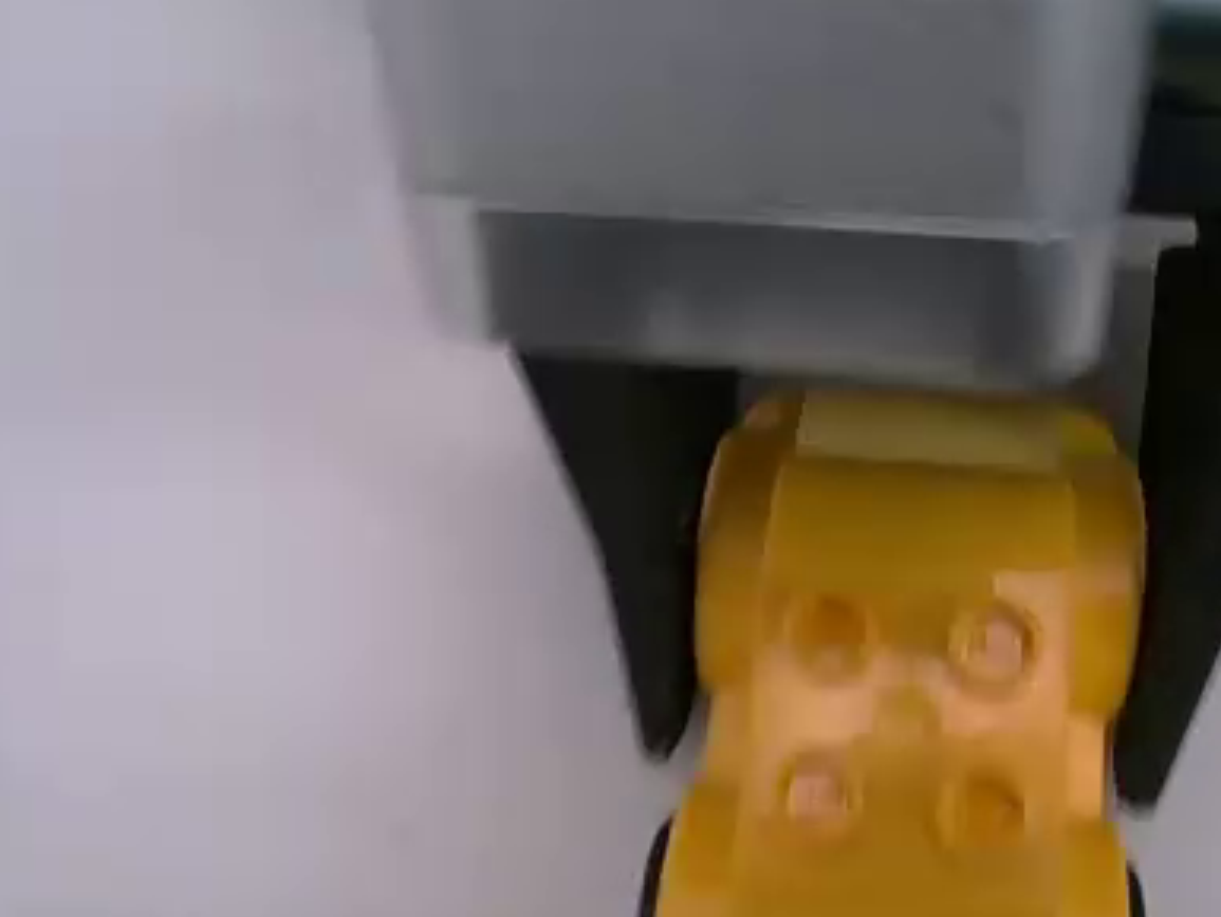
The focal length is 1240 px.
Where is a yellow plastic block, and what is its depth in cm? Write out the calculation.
Pixel: (892, 890)
Opposite edges: (705, 764), (1104, 786)
Apparent span = √((1104 - 705)² + (786 - 764)²) = 400 px
Actual span ≈ 4.6 cm
Depth = focal length · actual span / apparent span = 1240 · 4.6 / 400 = 14.3 cm
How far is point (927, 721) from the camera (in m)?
0.13
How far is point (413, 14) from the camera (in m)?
0.08
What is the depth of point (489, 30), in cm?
8.3
